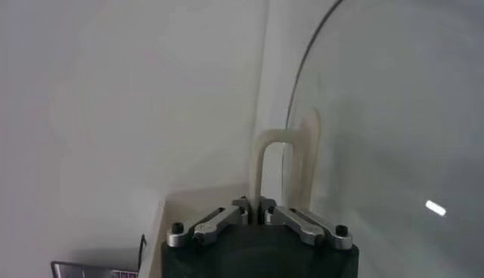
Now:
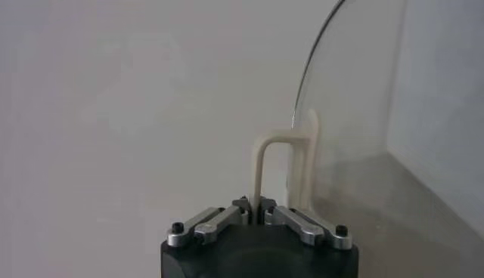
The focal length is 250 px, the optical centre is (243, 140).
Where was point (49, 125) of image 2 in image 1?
out of view
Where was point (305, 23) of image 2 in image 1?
[160, 46]
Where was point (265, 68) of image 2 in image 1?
[117, 84]
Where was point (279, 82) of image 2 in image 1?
[132, 101]
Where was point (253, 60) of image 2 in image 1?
[104, 74]
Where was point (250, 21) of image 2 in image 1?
[100, 33]
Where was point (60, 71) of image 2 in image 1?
out of view
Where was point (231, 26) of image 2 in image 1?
[77, 33]
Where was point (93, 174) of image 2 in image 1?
out of view
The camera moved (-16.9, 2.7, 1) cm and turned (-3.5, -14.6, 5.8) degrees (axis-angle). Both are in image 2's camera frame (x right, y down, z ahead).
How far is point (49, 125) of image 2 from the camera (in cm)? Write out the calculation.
Same point in image 1: out of view, so can't triangulate
Depth by eye ≈ 54.5 cm
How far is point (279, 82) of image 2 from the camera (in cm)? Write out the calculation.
Same point in image 1: (132, 101)
Lens distortion: small
Without the rotation = (132, 101) rotated by (3.5, 14.6, -5.8) degrees = (197, 96)
Disparity in x = 197 - 279 = -82 px
Pixels from centre = 197 - 243 = -46 px
Depth = (focal length * move right - pixels from centre * move ahead) / disparity = (250 * (-16.9) - (-46) * 1) / (-82) = (-4225 - (-46)) / (-82) = -4179 / (-82) = 51.0 cm
